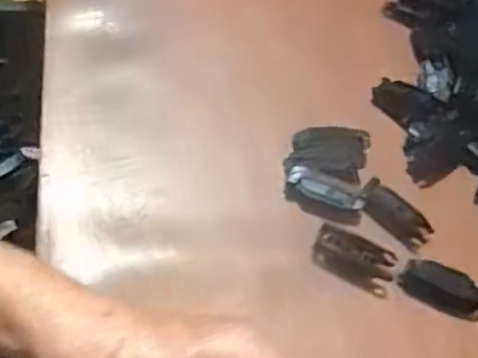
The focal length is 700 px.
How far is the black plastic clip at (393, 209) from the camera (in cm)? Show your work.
Edge pixels: (362, 188), (428, 240)
Real span ≈ 5.3 cm
Apparent span = √((428 − 362)² + (240 − 188)²) = 84 px
Depth = focal length × real span / apparent span = 700 × 5.3 / 84 = 44.2 cm
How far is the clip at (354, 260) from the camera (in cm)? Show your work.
Edge pixels: (314, 238), (394, 279)
Real span ≈ 5.4 cm
Apparent span = √((394 − 314)² + (279 − 238)²) = 90 px
Depth = focal length × real span / apparent span = 700 × 5.4 / 90 = 42.0 cm
